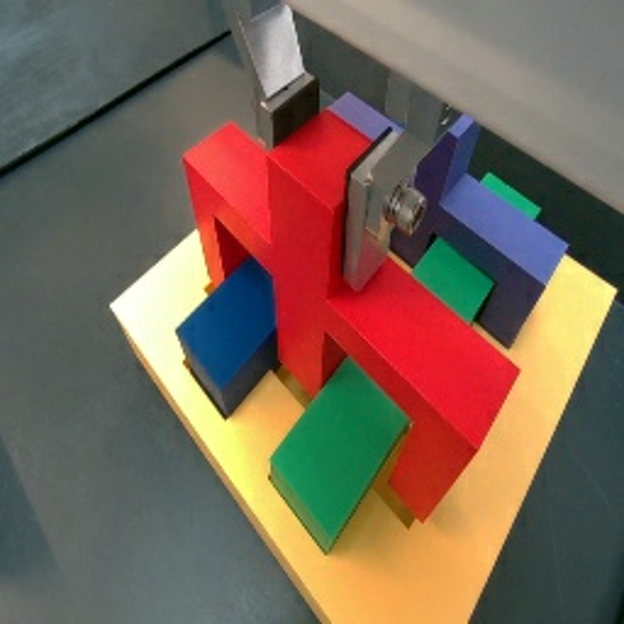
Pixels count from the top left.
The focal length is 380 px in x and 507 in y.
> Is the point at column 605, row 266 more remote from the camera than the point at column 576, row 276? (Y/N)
Y
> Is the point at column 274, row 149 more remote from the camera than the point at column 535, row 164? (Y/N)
N
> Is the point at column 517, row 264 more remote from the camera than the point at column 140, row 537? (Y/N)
N
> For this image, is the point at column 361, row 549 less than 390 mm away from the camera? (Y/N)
Y
